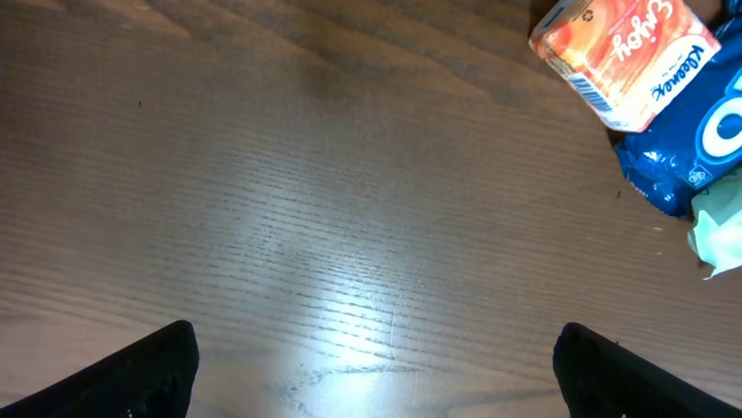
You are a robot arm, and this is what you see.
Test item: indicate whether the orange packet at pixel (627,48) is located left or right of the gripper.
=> right
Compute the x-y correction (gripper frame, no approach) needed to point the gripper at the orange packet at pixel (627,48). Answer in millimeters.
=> right 118, up 63
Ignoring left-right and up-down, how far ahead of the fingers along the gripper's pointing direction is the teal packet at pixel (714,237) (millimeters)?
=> 101
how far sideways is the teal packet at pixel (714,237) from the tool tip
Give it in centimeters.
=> right 18.2
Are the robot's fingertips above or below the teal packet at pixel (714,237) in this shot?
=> below
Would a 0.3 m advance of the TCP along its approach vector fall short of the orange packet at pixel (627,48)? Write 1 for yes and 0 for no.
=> 0
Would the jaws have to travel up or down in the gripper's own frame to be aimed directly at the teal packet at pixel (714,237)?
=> down
